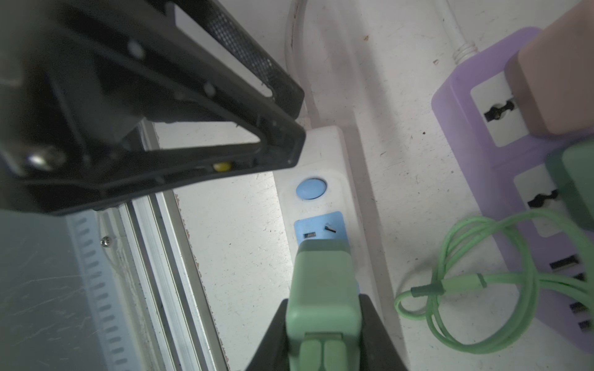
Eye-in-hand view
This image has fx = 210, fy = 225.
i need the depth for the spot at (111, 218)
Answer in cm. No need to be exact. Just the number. 21
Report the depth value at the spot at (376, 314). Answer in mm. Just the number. 75
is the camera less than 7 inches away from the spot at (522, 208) yep
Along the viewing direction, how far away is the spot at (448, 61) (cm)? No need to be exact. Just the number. 14
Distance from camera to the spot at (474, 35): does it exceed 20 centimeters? nope
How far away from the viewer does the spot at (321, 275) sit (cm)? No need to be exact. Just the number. 8
